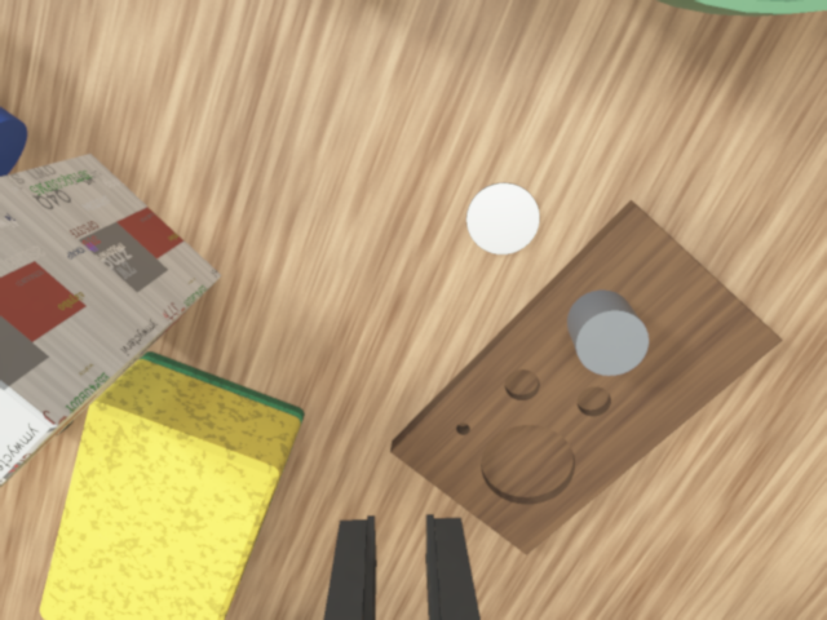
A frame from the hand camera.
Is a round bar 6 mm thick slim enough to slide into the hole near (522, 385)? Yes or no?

yes

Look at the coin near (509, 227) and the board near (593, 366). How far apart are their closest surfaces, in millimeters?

15

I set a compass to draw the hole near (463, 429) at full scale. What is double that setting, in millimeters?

5

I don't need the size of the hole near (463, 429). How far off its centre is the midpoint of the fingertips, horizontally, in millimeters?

33

